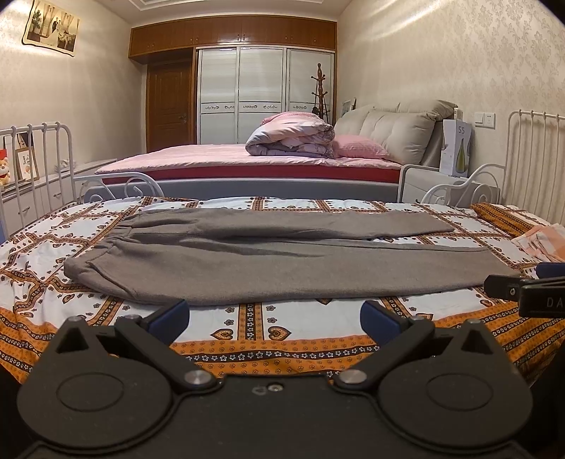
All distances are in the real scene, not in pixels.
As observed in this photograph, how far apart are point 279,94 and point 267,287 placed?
157.77 inches

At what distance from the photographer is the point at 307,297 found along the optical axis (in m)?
0.359

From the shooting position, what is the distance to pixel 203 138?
12.575ft

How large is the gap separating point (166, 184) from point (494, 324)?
1.443 metres

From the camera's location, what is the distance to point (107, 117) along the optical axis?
2851 millimetres

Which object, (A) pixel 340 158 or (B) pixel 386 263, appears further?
(A) pixel 340 158

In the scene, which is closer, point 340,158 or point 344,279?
point 344,279

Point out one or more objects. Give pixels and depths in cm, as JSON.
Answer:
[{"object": "bedspread", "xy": [247, 332], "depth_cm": 29.4}]

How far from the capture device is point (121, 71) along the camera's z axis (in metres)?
2.951

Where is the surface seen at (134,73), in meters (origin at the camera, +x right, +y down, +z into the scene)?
(-2.429, -2.817, 3.330)

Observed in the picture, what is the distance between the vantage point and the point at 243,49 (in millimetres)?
3324

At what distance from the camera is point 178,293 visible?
33.9 cm

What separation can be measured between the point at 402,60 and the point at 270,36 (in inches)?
99.04

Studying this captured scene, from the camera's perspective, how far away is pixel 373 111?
6.785 ft

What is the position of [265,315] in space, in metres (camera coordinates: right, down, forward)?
(-0.015, 0.096, 0.324)

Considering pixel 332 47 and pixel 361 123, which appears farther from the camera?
pixel 332 47

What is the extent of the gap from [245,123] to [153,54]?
211.2 cm

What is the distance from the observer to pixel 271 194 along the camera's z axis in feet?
4.532
